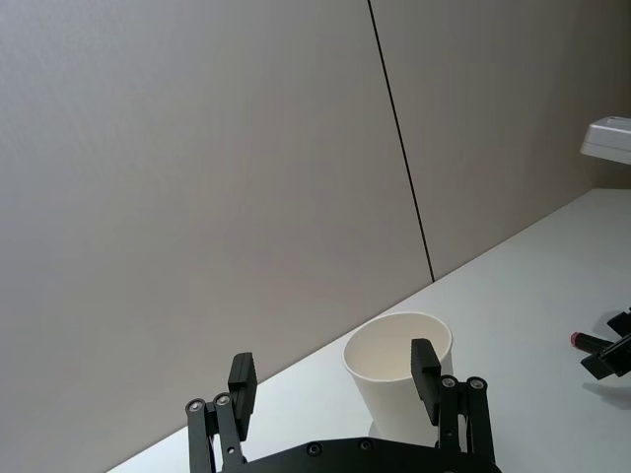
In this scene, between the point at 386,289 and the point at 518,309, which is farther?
the point at 386,289

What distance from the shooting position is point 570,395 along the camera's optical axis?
0.343 m

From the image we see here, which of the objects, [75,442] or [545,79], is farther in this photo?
[545,79]

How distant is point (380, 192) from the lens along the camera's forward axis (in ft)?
1.755

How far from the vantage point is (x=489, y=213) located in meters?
0.638

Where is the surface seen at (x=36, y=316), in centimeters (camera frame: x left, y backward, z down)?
(26.8, -36.8, 8.2)

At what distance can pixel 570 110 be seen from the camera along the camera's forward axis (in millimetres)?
687

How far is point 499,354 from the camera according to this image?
417 millimetres

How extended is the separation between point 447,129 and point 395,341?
0.357m

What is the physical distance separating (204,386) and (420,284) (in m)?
0.336

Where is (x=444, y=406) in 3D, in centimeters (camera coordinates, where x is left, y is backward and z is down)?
(-4.8, -14.6, 6.6)

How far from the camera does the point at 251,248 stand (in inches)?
18.17

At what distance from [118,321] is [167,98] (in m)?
0.237

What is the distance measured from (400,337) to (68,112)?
0.369 meters

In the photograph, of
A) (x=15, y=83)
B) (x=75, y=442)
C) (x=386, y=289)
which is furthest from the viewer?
(x=386, y=289)

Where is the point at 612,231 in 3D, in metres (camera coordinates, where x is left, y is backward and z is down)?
(-0.456, -0.594, 0.000)

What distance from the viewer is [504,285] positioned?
0.539m

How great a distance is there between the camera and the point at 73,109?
0.361m

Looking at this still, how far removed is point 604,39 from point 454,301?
57.6 cm

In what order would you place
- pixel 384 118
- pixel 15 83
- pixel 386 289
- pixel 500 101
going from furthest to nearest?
pixel 500 101 > pixel 386 289 > pixel 384 118 > pixel 15 83

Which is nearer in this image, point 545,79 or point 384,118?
point 384,118

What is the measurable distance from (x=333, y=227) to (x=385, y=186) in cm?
9.6

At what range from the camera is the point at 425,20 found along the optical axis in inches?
20.70
